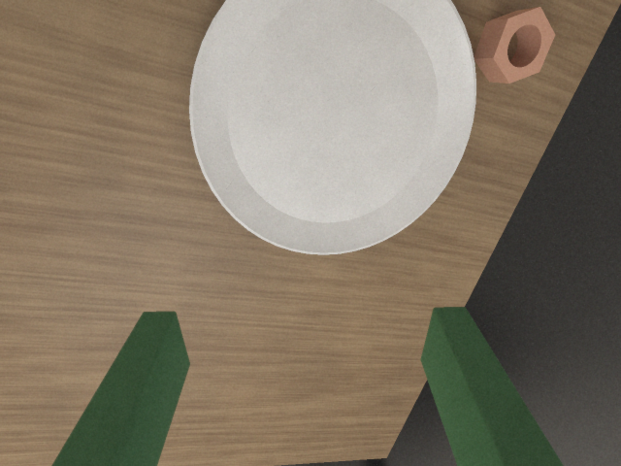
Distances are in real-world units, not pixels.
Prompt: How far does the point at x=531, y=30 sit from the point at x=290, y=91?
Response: 16.1 centimeters

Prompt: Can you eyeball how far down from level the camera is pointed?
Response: 61 deg

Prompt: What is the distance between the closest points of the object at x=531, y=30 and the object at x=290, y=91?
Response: 0.9 centimeters

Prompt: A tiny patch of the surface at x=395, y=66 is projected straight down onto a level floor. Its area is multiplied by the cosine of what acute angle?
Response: 0 deg

